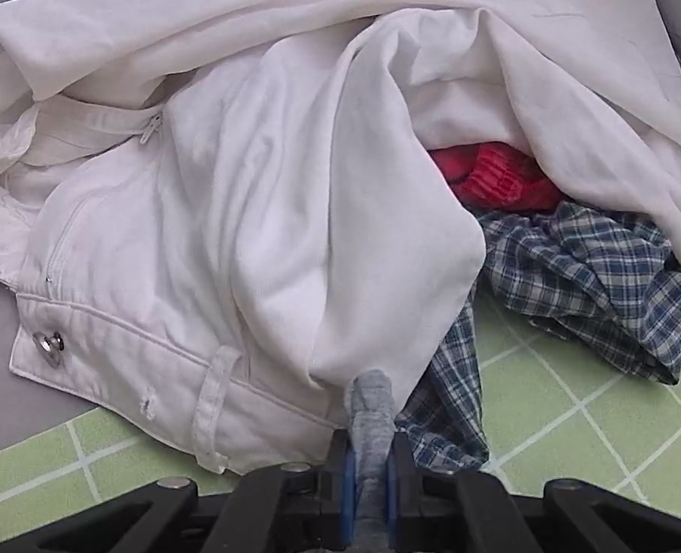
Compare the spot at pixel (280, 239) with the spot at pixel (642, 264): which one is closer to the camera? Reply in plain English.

Of the spot at pixel (642, 264) and the spot at pixel (280, 239), the one nearer the lens is the spot at pixel (280, 239).

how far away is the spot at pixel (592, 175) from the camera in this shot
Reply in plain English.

The spot at pixel (592, 175) has a depth from the camera of 0.225 meters.

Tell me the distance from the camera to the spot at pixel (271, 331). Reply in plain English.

The picture puts the spot at pixel (271, 331) at a depth of 0.159 meters.

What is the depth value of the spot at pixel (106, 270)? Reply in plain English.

The spot at pixel (106, 270) appears at a camera distance of 0.205 meters.

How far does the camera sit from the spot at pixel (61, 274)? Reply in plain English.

The estimated depth of the spot at pixel (61, 274) from the camera is 0.210 meters.

